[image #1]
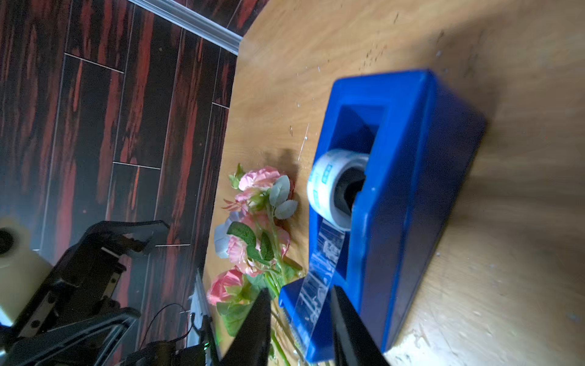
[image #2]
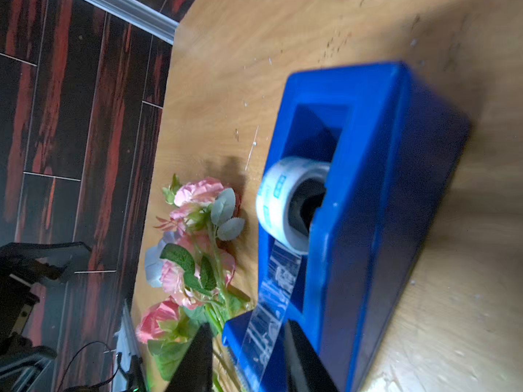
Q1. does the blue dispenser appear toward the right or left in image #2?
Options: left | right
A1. right

